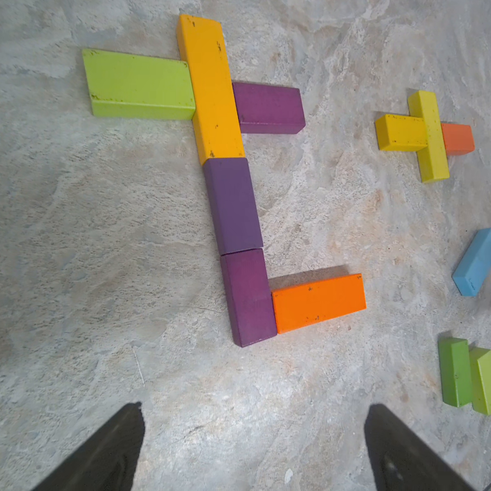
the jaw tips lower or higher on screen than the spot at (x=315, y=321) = lower
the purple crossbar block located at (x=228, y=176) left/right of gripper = left
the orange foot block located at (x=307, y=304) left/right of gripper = right
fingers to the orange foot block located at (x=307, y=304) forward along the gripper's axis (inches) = 4.0
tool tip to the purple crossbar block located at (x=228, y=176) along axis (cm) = 12.2
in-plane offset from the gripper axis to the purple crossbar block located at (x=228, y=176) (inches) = left by 0.8; up by 2.0
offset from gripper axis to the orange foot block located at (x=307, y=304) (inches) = right by 1.4; down by 1.2
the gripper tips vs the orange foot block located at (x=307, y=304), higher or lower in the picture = lower
